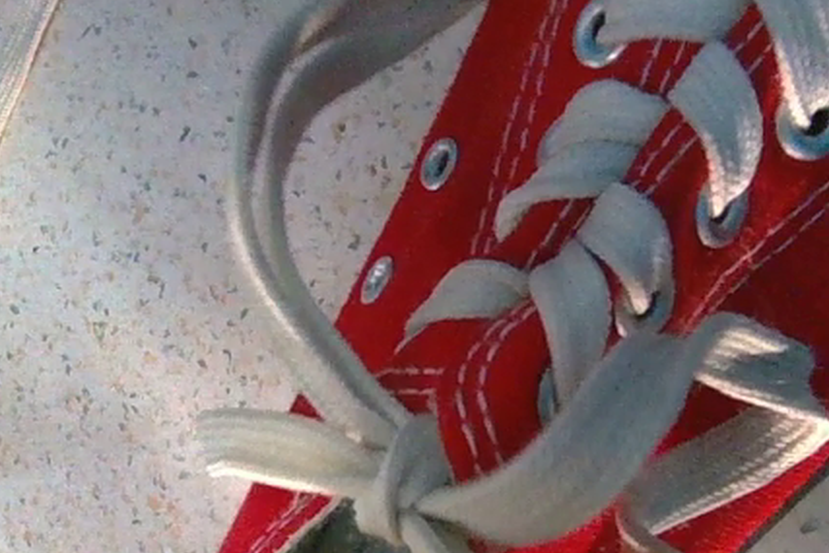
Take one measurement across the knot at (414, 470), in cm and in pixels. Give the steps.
Actual span: about 1.2 cm
Endpoints: (377, 536), (438, 429)
Span in the image = sqrt((438 - 377)^2 + (536 - 429)^2) = 123 px
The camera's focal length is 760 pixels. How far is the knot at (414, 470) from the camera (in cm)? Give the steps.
Distance from the camera = focal length * actual span / span in the image = 760 * 1.2 / 123 = 7.4 cm
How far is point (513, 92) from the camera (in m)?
0.10
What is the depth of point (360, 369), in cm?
8.2
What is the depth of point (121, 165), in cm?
20.0
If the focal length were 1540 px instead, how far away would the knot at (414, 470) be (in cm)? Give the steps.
Distance from the camera = focal length * actual span / span in the image = 1540 * 1.2 / 123 = 15.0 cm
